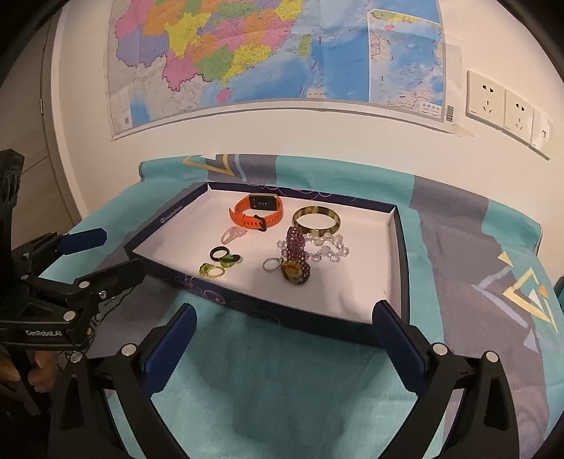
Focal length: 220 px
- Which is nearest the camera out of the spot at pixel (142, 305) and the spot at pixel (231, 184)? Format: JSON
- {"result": "spot at pixel (142, 305)"}
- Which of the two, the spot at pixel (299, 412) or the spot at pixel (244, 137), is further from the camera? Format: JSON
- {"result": "spot at pixel (244, 137)"}
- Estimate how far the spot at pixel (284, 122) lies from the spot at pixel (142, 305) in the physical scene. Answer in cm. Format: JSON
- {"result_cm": 36.4}
